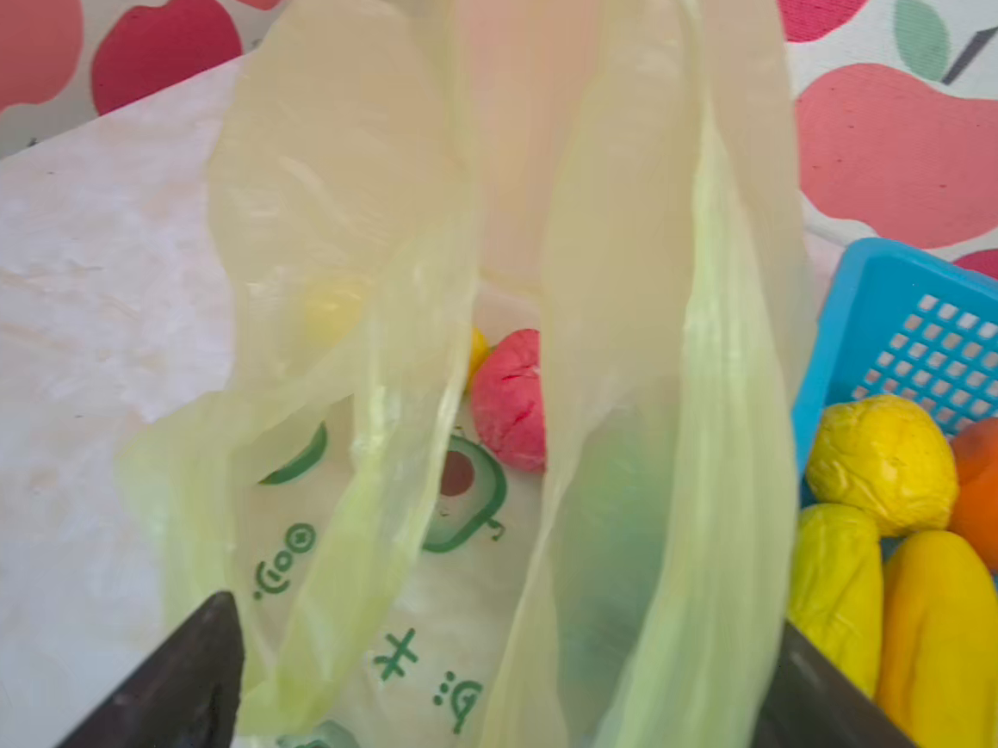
Should the TCP slide left or right to align with the basket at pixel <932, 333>?
right

gripper-frame offset to the long yellow fruit at pixel <945, 667> (centimetres)?
19.4cm right / 15.2cm down / 8.4cm forward

How far forward, along the gripper's axis, is the basket from the tips of the jaws (centimetres)?
23.0cm

